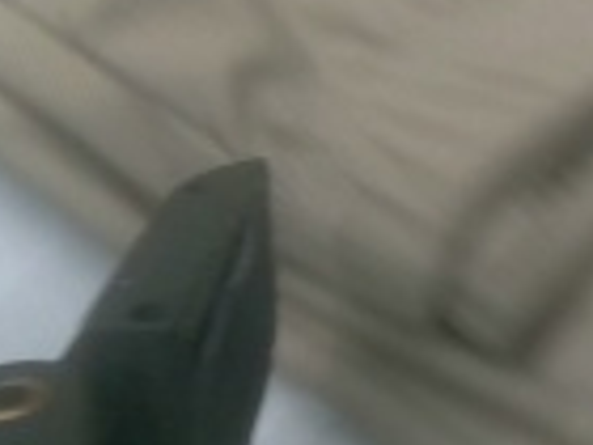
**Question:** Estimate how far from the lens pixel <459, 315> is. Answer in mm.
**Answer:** Approximately 117 mm.

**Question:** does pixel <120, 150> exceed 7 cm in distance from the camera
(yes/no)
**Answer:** Yes.

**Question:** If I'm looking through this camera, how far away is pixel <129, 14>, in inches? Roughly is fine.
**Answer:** Depth: 6 in.

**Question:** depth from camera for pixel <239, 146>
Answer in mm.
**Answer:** Around 139 mm.

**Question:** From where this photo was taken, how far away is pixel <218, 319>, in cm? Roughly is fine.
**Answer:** Looks like 8 cm.

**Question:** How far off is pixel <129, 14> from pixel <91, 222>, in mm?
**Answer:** Just about 43 mm.

